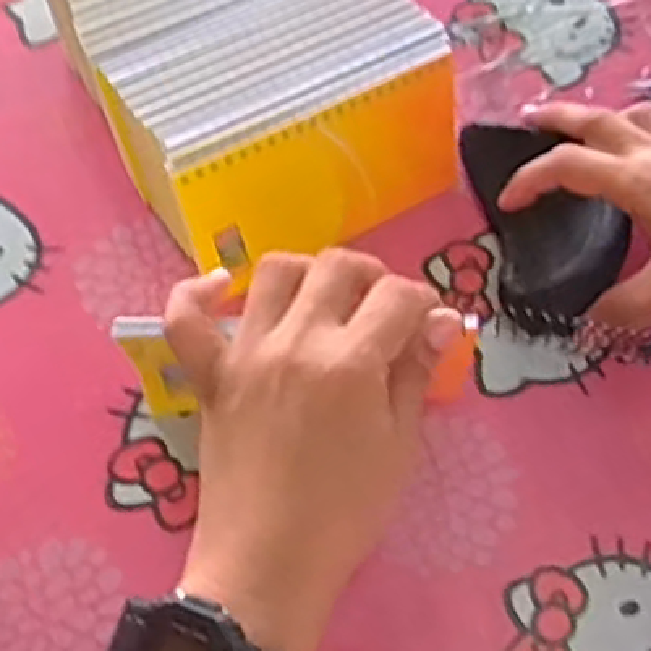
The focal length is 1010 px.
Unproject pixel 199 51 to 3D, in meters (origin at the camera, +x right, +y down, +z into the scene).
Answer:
(-0.053, -0.116, 0.421)

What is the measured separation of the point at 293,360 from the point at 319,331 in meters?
0.014

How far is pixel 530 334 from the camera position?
447 mm

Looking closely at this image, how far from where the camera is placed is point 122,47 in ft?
1.370

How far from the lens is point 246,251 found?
1.449 ft

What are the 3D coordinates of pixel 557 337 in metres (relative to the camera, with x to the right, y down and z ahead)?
(0.103, 0.005, 0.444)

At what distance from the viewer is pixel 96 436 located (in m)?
0.431

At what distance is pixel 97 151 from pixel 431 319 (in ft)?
0.690

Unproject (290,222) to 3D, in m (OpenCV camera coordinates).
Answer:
(-0.015, -0.046, 0.448)

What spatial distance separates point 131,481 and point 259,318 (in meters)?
0.114

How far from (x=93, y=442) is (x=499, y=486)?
0.557 ft

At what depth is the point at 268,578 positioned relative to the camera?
0.321m

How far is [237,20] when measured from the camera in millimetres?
427

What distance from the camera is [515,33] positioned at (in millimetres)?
519

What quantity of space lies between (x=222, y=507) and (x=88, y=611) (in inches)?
3.97

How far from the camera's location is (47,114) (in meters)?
0.494

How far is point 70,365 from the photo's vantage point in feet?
1.456

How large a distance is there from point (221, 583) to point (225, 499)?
2.7cm
